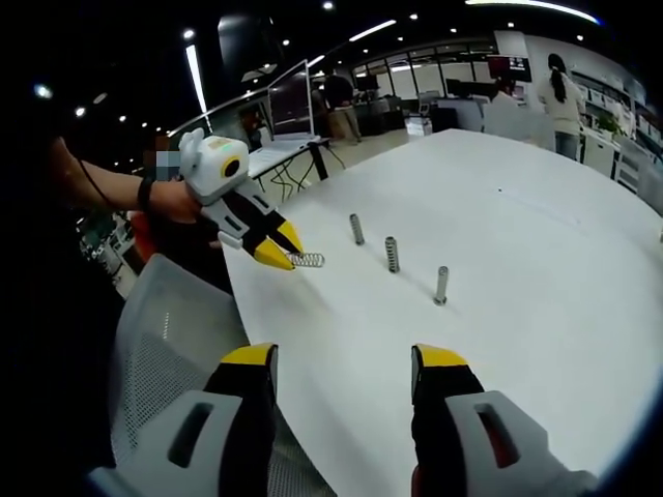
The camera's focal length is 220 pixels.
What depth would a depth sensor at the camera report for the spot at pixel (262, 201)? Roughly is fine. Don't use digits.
Twenty-six centimetres.

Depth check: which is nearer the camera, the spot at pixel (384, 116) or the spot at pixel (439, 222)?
The spot at pixel (439, 222).

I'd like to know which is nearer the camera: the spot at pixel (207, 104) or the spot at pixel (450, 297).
The spot at pixel (450, 297).

